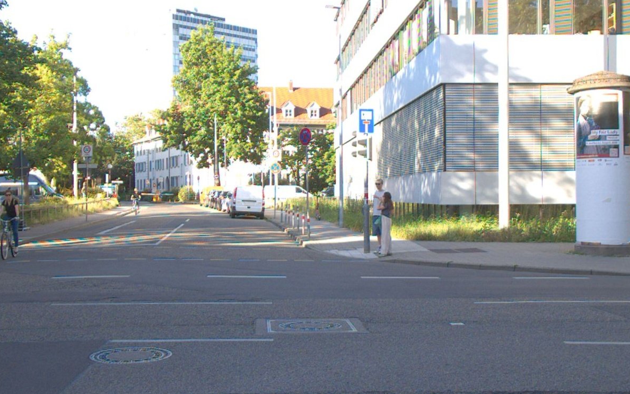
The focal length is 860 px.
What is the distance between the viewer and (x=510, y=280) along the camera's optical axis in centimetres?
1574

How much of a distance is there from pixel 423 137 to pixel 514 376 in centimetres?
2937

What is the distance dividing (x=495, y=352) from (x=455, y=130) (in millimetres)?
24076

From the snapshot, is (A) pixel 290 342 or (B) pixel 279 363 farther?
(A) pixel 290 342

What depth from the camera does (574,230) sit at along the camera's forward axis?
2480cm

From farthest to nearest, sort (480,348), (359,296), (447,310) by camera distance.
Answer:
(359,296), (447,310), (480,348)

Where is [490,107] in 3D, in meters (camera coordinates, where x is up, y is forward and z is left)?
(3.15, 31.81, -6.48)

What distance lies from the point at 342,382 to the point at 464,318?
400 cm

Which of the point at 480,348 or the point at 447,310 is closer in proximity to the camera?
the point at 480,348

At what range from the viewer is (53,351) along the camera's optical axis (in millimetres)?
8310

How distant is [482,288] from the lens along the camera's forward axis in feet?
46.5

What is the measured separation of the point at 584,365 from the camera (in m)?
7.63

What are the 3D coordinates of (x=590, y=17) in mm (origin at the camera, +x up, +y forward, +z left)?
(7054, 35544, -11368)

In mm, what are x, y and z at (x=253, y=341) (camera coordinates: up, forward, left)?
(-1404, 8731, 627)

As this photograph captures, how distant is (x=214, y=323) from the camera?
9987mm

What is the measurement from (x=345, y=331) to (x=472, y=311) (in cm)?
247

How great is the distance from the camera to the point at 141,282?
14.8 meters

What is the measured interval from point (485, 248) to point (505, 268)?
4353 mm

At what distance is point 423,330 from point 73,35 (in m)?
44.6

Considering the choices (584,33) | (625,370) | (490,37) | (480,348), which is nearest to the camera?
(625,370)

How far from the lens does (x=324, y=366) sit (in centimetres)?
752

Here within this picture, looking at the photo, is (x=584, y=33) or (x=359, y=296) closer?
(x=359, y=296)

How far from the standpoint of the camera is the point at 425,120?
3558cm
